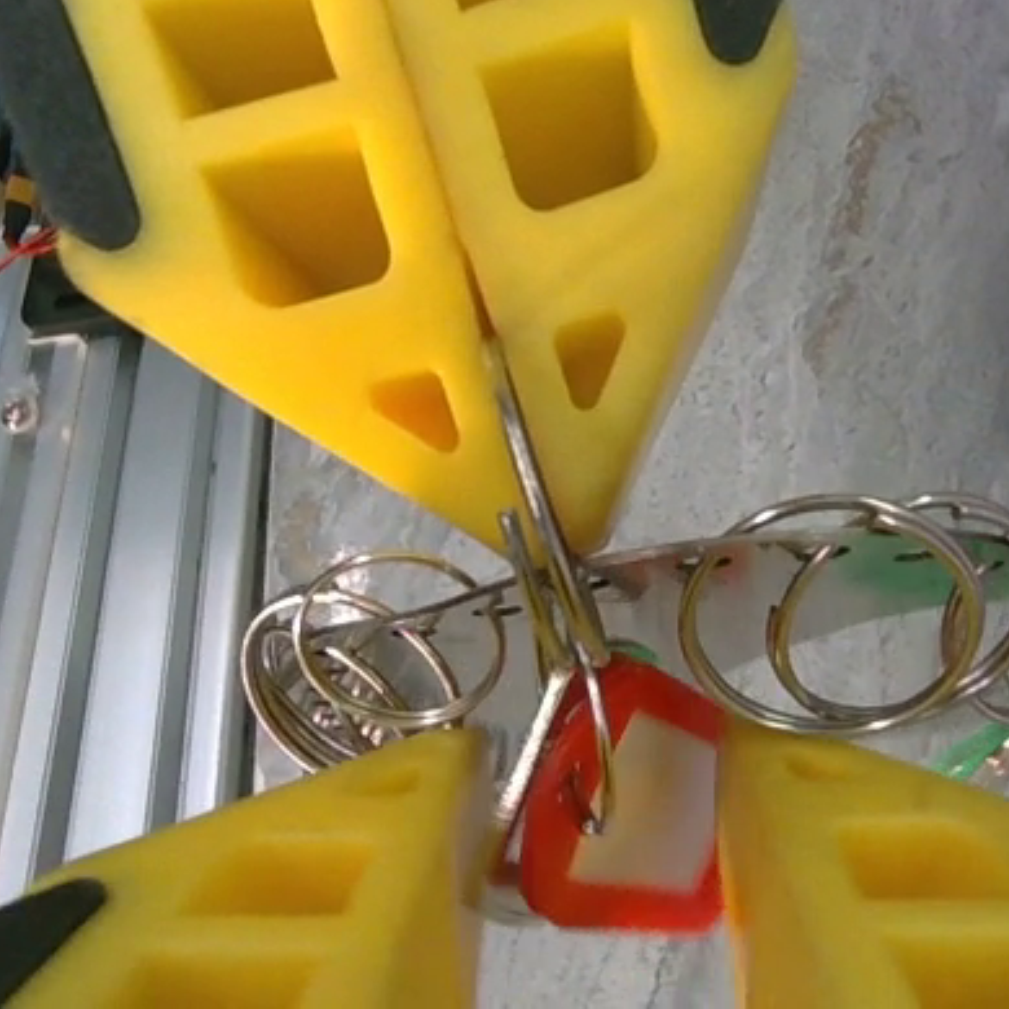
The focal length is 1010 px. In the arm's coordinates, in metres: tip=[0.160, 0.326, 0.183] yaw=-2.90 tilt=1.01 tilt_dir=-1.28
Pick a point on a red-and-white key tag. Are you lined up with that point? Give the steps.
Red-and-white key tag: at (624, 818)
Where the gripper would land if lowered straight down: (604, 771)
Error right in the image ≈ 0.001 m
Error up in the image ≈ -0.004 m
Image right, in the arm's axes = (cos(yaw), sin(yaw)) = (cos(-2.90), sin(-2.90)) = (-0.971, -0.239)
Image up, in the arm's axes = (-sin(yaw), cos(yaw)) = (0.239, -0.971)
Move = error right × image right + error up × image up = 0.001 × (-0.971, -0.239) + (-0.004) × (0.239, -0.971) = (-0.002, 0.004) m
New position = tip + move = (0.160, 0.326) + (-0.002, 0.004) = (0.158, 0.330) m
Distance to move = √((-0.002)² + 0.004²) = 0.004 m
Lined up (within 0.02 m)? 0.004 < 0.02, so yes
